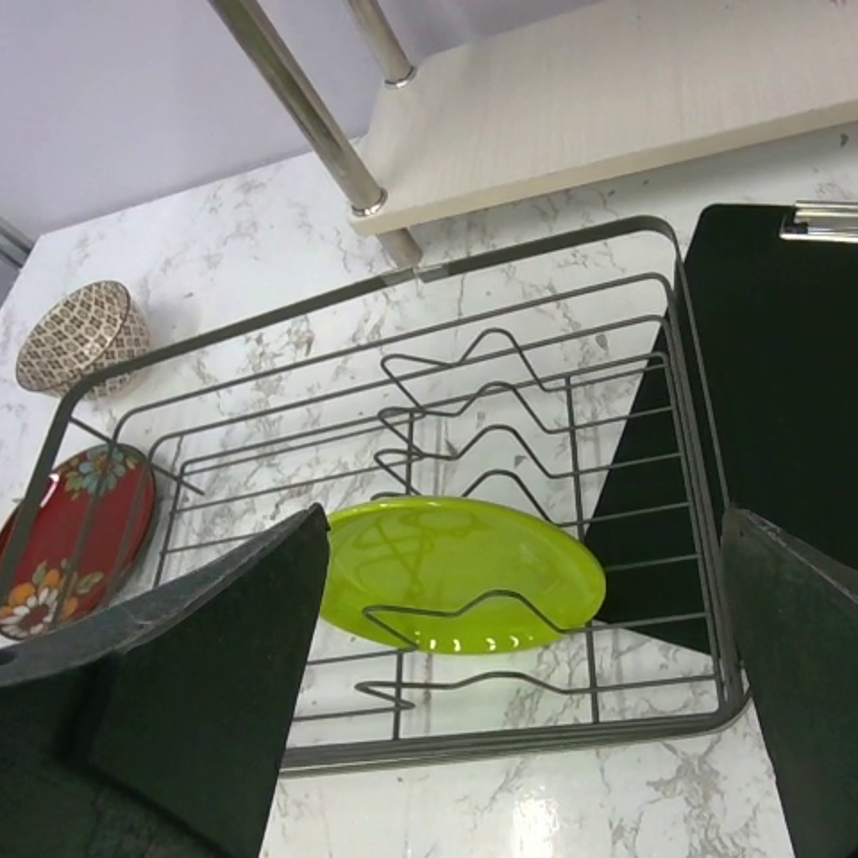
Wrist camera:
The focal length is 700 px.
<question>how far forward along the tool axis is the lime-green round plate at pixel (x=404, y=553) relative to the finger tips
[mm]</question>
<answer>approximately 79mm</answer>
<question>How far do I need to slide sideways to line up with the lime-green round plate in mm?</question>
<answer>left by 54mm</answer>
